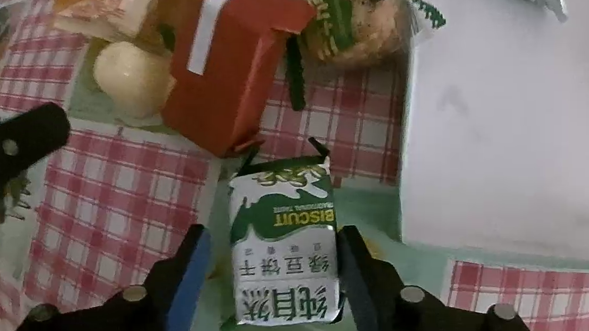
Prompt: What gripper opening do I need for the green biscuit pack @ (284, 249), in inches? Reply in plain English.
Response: The true width of the green biscuit pack @ (284, 249) is 1.6 in.

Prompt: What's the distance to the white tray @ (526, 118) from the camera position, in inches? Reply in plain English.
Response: Relative to the camera, the white tray @ (526, 118) sits at a depth of 4.9 in.

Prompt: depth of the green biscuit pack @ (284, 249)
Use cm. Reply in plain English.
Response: Looking through the camera, the green biscuit pack @ (284, 249) is about 11.5 cm away.

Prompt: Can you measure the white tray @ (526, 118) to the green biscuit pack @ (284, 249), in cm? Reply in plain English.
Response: The green biscuit pack @ (284, 249) lies at a distance from the white tray @ (526, 118) of about 13.4 cm.

